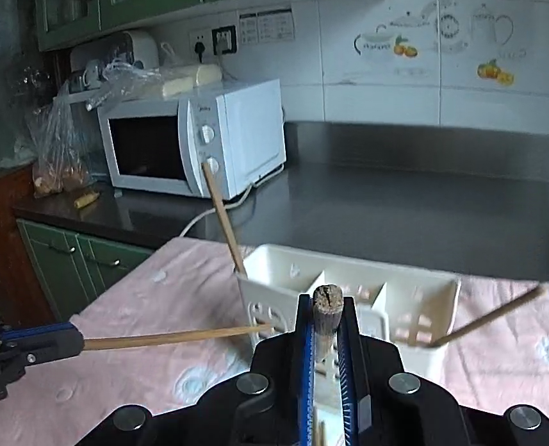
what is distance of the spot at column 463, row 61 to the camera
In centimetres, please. approx. 87 cm
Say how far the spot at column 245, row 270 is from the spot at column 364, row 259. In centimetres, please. approx. 33 cm
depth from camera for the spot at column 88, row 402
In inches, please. approx. 15 in
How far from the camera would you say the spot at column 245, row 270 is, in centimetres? approx. 35 cm
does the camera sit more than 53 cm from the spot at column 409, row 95 yes
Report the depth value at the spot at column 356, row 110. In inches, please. approx. 41 in
